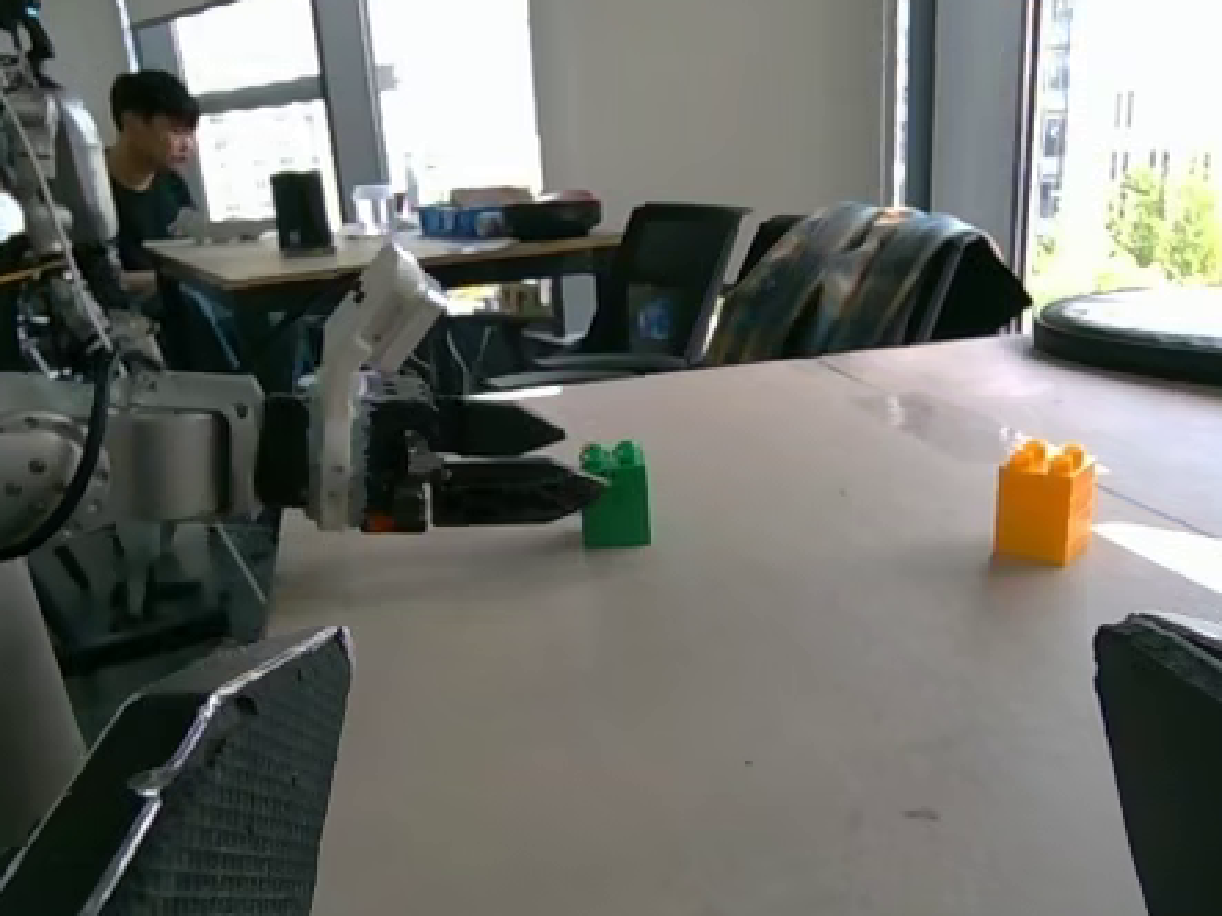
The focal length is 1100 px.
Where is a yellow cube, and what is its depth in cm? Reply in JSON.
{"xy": [1046, 498], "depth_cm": 41.7}
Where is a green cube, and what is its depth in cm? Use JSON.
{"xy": [619, 522], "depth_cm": 47.3}
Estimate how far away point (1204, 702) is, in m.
0.082
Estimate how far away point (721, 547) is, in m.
0.460
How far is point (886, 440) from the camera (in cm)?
61.1
